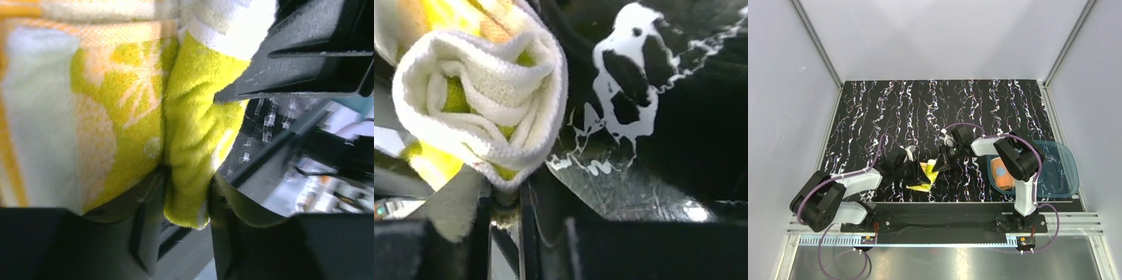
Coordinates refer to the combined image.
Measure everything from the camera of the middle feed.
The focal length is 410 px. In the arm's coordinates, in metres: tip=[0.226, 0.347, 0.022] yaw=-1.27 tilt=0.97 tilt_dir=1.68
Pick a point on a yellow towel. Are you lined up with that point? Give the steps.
Yellow towel: at (478, 89)
Where the gripper would land if lowered straight down: (541, 127)
Error right in the image ≈ 0.010 m (measured in the arm's xy plane; from this camera angle, the point appears left of the landing spot)
Error up in the image ≈ 0.041 m
Image right, in the arm's axes = (cos(yaw), sin(yaw)) = (cos(-1.27), sin(-1.27)) = (0.296, -0.955)
Image up, in the arm's axes = (-sin(yaw), cos(yaw)) = (0.955, 0.296)
Move = error right · image right + error up · image up = 0.010 · (0.296, -0.955) + 0.041 · (0.955, 0.296) = (0.042, 0.003) m
Target = tip + move = (0.226, 0.347) + (0.042, 0.003) = (0.268, 0.350) m
Distance to move = √(0.042² + 0.003²) = 0.042 m
Lined up (within 0.02 m)? 0.042 ≥ 0.02, so no
